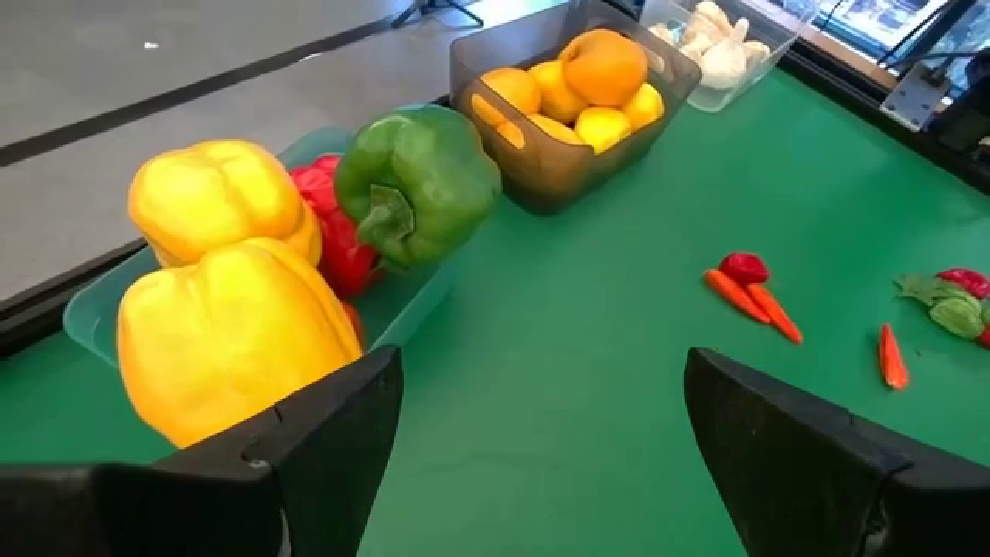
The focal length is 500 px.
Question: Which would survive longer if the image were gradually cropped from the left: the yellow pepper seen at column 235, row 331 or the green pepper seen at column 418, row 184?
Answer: The green pepper.

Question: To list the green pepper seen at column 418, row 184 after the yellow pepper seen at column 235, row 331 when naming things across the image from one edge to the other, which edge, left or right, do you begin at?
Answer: Left.

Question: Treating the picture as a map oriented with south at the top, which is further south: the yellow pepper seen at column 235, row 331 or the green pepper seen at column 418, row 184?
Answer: The green pepper.

